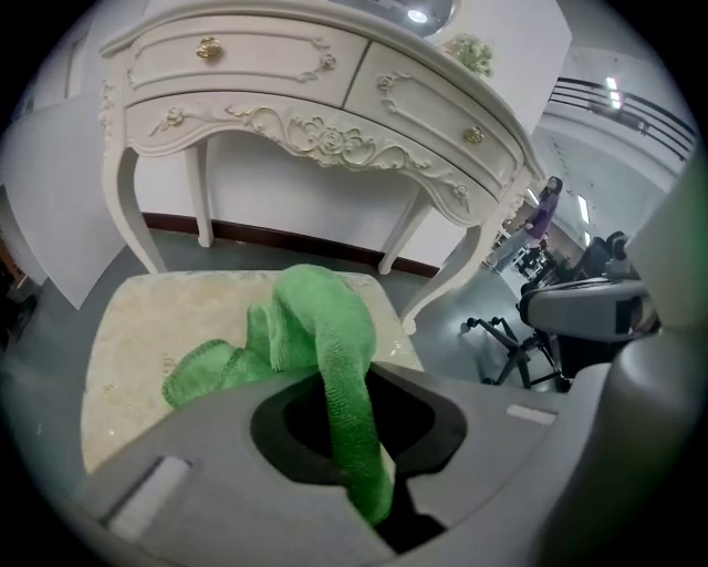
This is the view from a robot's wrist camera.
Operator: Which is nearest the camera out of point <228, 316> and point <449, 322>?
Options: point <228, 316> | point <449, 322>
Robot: point <228, 316>
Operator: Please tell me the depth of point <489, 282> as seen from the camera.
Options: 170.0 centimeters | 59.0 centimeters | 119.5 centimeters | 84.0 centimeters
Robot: 170.0 centimeters
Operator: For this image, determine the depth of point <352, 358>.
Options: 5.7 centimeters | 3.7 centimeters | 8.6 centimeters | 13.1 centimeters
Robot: 8.6 centimeters
